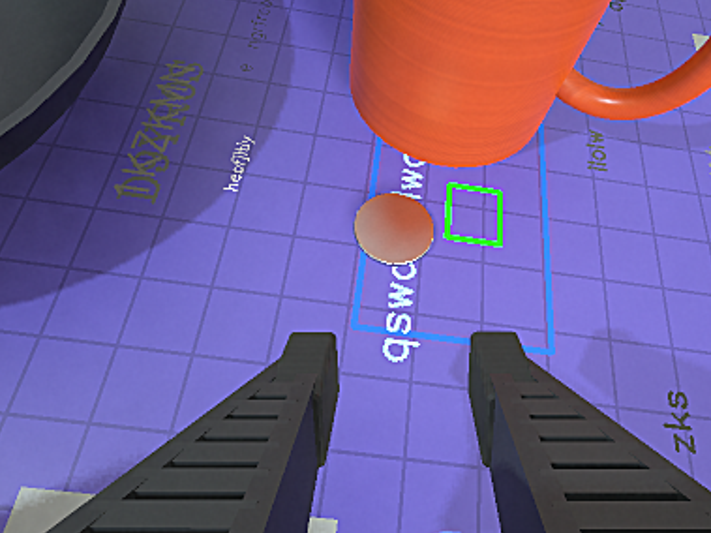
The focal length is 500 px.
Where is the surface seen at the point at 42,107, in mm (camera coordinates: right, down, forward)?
(-69, -35, 117)

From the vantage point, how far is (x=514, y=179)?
0.169 metres

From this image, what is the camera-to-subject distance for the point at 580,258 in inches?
6.21

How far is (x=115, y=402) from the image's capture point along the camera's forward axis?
13.4cm

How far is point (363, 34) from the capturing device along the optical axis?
148 millimetres

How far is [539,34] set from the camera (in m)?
0.120

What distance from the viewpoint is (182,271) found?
0.150m

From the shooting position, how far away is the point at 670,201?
16.9 cm

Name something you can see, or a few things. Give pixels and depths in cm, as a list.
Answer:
- coin (393, 229): 15.6 cm

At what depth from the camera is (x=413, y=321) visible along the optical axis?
5.76 inches
